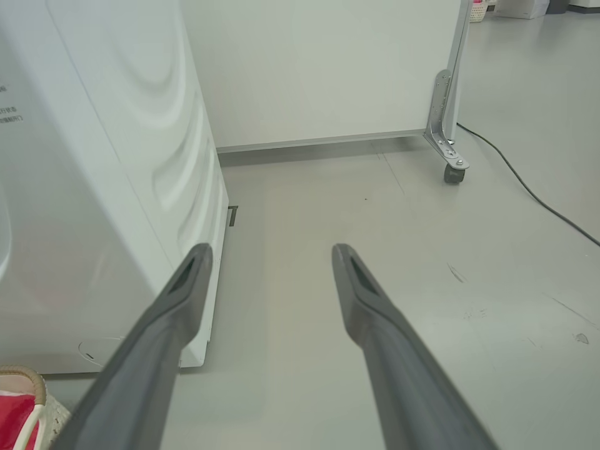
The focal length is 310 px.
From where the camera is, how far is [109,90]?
0.888ft

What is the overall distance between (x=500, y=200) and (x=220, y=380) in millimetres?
760

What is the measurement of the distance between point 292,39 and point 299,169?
0.34m

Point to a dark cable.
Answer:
[547, 209]

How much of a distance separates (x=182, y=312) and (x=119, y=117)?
0.28 metres

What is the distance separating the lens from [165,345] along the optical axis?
6.6cm

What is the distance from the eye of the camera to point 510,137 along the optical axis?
3.424ft

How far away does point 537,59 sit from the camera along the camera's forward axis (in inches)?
66.58

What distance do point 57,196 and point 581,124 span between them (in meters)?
1.42

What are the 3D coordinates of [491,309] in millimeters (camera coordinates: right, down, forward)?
(331, 149, 568)

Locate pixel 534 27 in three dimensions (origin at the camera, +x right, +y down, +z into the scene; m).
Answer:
(1.581, -1.339, 2.306)

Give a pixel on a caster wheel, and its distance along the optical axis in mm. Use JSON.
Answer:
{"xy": [450, 172], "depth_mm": 841}

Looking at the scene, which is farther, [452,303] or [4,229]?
[452,303]

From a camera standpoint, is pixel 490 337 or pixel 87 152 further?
pixel 490 337

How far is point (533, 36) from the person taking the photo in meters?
2.07

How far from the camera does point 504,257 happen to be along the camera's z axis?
66.1 cm

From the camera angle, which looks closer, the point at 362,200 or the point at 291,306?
the point at 291,306

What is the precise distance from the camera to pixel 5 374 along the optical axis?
0.33m

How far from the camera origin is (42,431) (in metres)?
0.28
